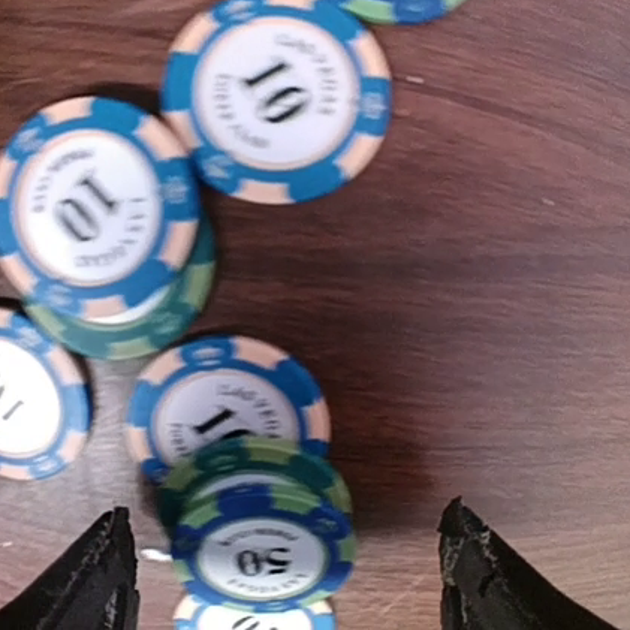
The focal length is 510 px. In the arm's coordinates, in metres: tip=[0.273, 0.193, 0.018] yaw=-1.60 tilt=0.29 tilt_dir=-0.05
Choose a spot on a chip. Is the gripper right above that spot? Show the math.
Chip: pixel (277, 87)
Where the gripper would land: (288, 539)
Gap right in the image ≈ -0.001 m
Gap up in the image ≈ 0.086 m
Image right, in the arm's axes = (cos(yaw), sin(yaw)) = (cos(-1.60), sin(-1.60)) = (-0.029, -1.000)
Image up, in the arm's axes = (-sin(yaw), cos(yaw)) = (1.000, -0.029)
Move = gap right × image right + gap up × image up = -0.001 × (-0.029, -1.000) + 0.086 × (1.000, -0.029) = (0.086, -0.001) m
Target = tip + move = (0.273, 0.193) + (0.086, -0.001) = (0.359, 0.192) m
Distance to move = √(0.086² + (-0.001)²) = 0.086 m
Lined up (within 0.02 m)? 0.086 ≥ 0.02, so no
